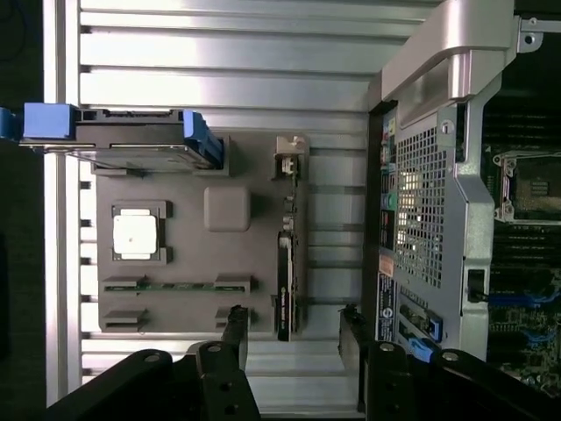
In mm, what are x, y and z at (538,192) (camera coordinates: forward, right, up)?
(350, 266, 23)

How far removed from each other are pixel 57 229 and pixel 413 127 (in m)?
0.359

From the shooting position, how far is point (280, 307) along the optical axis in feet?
0.947

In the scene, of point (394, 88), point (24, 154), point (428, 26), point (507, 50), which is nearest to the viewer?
point (507, 50)

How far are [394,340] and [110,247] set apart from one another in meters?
0.305

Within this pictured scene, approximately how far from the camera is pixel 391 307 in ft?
1.154

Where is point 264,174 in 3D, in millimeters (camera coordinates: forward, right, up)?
(357, -16, 41)

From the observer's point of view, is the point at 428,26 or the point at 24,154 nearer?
the point at 428,26

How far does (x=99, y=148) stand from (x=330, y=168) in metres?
0.227

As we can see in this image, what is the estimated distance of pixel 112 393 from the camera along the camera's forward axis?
79 mm

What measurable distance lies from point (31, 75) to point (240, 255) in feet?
4.379

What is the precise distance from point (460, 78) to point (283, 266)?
181mm

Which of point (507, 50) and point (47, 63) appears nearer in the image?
point (507, 50)

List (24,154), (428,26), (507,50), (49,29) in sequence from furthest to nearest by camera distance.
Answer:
(24,154), (49,29), (428,26), (507,50)

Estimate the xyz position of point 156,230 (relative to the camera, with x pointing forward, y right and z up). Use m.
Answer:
(0.340, -0.122, -0.016)

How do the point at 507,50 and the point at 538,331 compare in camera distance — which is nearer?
the point at 507,50

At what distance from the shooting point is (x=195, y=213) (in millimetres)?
354

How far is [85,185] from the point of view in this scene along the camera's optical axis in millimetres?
362

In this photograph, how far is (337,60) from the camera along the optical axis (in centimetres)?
35.8

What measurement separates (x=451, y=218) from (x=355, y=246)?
6.30 inches

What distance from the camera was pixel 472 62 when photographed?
0.199 meters

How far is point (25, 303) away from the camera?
1241 millimetres

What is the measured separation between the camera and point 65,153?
22.0cm
